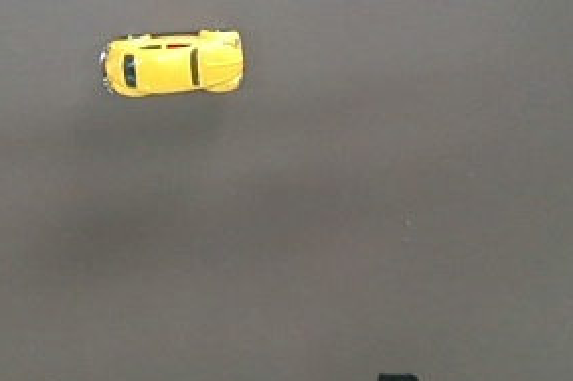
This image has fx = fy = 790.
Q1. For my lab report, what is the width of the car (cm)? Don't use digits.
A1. five centimetres

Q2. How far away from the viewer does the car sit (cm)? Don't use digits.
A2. fifty-nine centimetres

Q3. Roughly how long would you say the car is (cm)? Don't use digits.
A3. eleven centimetres

